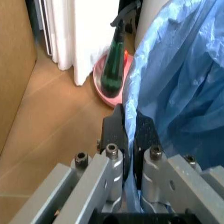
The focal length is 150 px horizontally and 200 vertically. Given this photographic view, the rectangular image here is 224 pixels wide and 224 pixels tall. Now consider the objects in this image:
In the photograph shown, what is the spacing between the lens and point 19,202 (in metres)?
0.364

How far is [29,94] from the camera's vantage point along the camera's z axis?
19.66 inches

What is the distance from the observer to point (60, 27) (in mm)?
463

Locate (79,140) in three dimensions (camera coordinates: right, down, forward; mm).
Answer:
(-97, 64, 449)

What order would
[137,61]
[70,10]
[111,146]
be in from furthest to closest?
[70,10], [137,61], [111,146]

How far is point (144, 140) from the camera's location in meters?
0.100

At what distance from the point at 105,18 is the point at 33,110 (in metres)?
0.315

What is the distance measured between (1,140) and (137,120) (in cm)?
42.9

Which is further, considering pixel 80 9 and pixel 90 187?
pixel 80 9

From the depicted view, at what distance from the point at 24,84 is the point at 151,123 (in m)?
0.493

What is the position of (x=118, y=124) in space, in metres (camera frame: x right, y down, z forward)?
(0.005, 0.007, 0.108)

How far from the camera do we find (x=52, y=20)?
462 millimetres

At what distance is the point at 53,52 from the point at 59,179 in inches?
20.56

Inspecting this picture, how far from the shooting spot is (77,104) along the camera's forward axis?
1.650 feet

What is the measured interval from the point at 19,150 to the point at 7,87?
0.134m

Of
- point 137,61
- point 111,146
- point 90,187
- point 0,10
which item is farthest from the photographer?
point 0,10

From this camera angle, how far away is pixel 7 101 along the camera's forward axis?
1.346 ft

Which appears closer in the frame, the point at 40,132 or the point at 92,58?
the point at 40,132

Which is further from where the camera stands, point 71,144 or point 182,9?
point 71,144

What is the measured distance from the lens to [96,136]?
1.520ft

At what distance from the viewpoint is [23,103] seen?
482mm

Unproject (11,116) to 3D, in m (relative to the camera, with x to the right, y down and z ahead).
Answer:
(-0.292, 0.011, 0.435)

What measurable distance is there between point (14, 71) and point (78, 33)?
0.198 m
